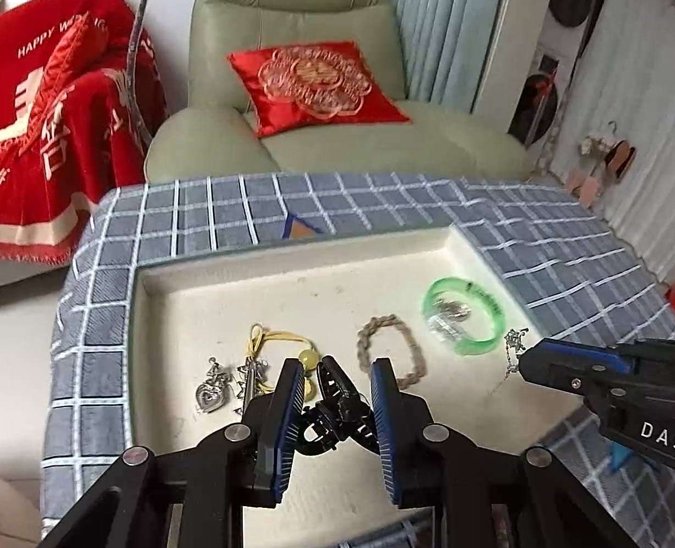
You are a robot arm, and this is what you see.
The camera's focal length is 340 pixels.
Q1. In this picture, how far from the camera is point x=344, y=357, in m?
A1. 0.234 m

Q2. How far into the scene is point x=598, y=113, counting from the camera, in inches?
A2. 62.8 in

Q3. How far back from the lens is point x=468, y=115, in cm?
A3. 94.5 cm

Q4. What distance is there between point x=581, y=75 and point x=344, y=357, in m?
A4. 2.633 m

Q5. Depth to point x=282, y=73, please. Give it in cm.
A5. 78.1 cm

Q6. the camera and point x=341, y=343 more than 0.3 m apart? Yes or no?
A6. no

